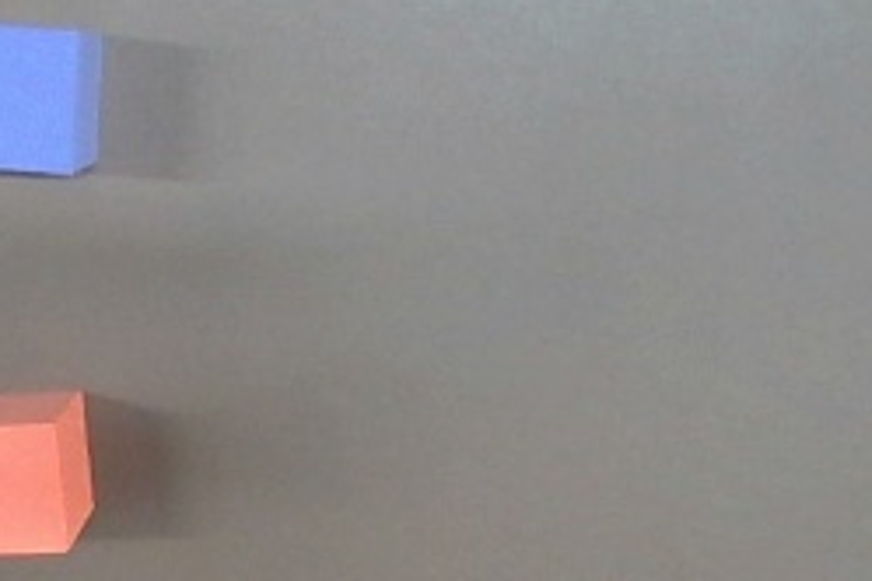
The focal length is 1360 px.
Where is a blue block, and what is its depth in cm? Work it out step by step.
Pixel: (19, 89)
Edge pixels: (12, 169), (22, 26)
Size in pixels = sqrt((22 - 12)^2 + (169 - 26)^2) = 143 px
Actual size: about 6.0 cm
Depth = focal length * actual size / size in pixels = 1360 * 6.0 / 143 = 57.1 cm
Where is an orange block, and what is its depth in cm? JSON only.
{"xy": [1, 456], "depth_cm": 60.4}
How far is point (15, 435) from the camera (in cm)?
60.3
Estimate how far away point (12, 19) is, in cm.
62.4
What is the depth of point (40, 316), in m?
0.652
